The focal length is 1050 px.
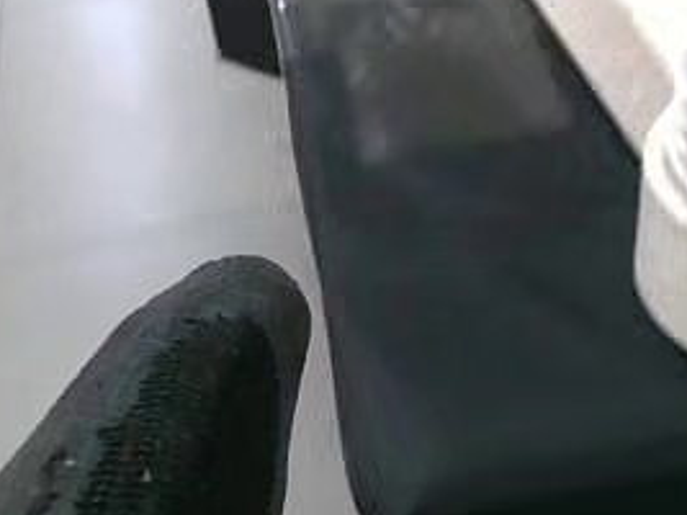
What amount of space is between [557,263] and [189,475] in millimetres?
174

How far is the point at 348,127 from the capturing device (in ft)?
0.929

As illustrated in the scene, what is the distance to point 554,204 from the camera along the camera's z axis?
24.9cm

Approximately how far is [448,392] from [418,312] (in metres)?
0.024

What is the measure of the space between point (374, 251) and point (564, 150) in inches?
2.22

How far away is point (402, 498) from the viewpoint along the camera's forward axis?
205mm

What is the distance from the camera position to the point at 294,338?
0.100 m

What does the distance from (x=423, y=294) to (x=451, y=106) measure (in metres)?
0.069

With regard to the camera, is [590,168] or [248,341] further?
[590,168]

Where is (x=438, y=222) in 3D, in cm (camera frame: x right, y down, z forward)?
(2.3, -0.8, 25.2)

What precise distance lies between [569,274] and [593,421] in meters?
0.039

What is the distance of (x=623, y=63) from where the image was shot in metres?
0.254

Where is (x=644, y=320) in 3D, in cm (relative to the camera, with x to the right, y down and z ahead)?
(6.5, 1.4, 22.1)

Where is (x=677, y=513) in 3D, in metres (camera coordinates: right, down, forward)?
(0.067, 0.051, 0.206)

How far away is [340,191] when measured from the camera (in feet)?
0.869

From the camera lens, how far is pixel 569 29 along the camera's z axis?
282 mm

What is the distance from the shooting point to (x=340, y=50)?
30.8 centimetres

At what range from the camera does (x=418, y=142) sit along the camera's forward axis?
0.273m

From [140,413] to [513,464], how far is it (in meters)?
0.139

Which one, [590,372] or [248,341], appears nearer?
[248,341]
